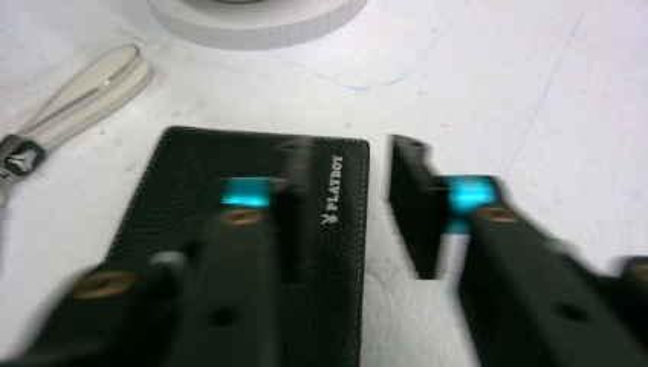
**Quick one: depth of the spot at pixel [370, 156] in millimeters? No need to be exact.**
165 millimetres

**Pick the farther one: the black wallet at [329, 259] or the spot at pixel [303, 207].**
the black wallet at [329, 259]

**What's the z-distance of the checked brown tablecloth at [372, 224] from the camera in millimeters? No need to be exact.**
can't see any checked brown tablecloth

